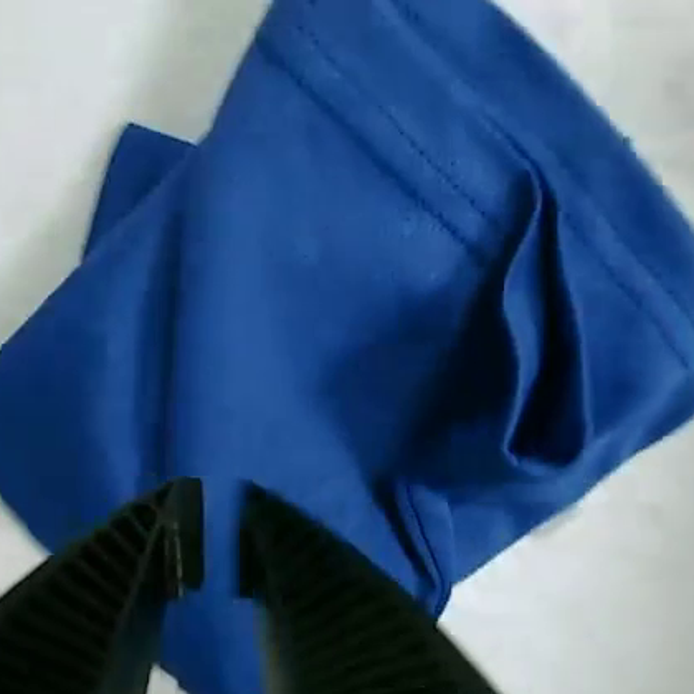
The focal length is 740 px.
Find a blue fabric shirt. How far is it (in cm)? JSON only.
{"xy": [413, 301], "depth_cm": 20.2}
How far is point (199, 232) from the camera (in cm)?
19.6
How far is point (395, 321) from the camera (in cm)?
20.3
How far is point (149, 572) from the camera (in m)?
0.109
